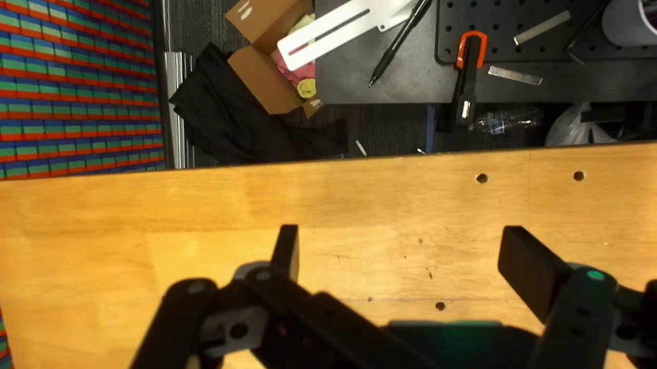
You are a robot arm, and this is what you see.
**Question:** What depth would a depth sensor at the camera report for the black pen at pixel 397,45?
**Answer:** The camera is 45.2 centimetres from the black pen at pixel 397,45.

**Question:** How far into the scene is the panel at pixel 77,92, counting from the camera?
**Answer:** Depth: 93.7 centimetres.

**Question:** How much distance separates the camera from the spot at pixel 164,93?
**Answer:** The spot at pixel 164,93 sits about 131.3 centimetres away.

